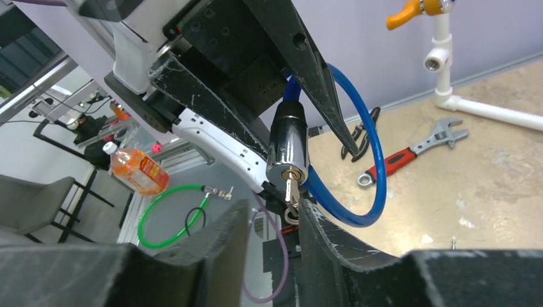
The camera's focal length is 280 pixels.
Prompt: is pixel <61, 157> closer than 50 inches to the camera
(yes/no)
Response: no

Prompt: is pixel <306, 144> closer than 10 inches to the camera
(yes/no)
Response: yes

Prompt: is pixel <123, 217> closer than 64 inches to the camera
(yes/no)
Response: no

Prompt: is pixel <27, 71> closer than 40 inches to the camera
(yes/no)
Response: no

Prompt: is pixel <193, 287> closer than 0.93 inches to the camera
(yes/no)
Response: no

Prompt: is pixel <448, 230> closer than 10 inches to the camera
(yes/no)
Response: no

Prompt: From where this photo was taken, how far away is pixel <275, 18>? [inches] Round it. Digits only.
Response: 6

Prompt: Kindly provide the distance between pixel <275, 18> and pixel <123, 217>. [inches] Round it. Digits only.
Response: 100

